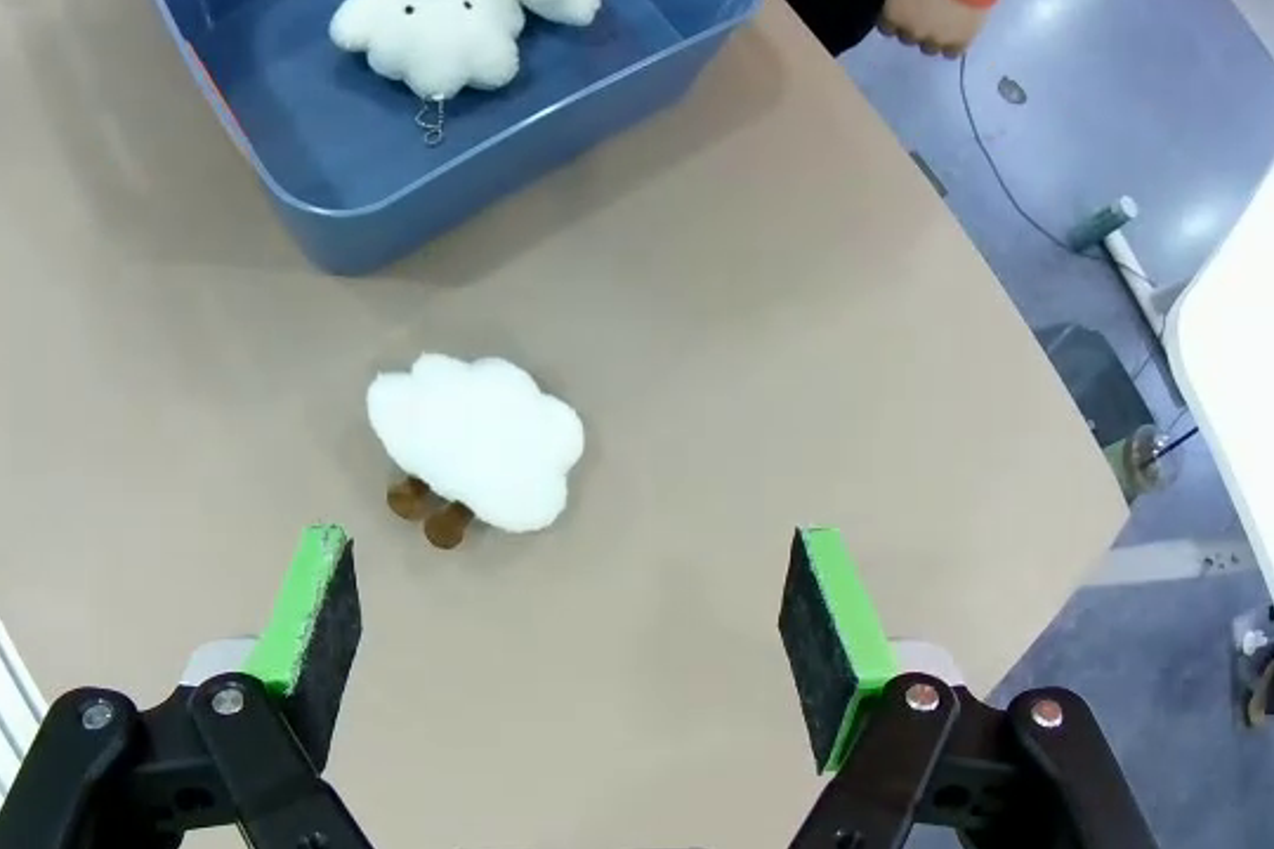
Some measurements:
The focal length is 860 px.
Q: What's the minimum gripper opening that fits around the plush toy in cm?
A: Probably around 8.7 centimetres.
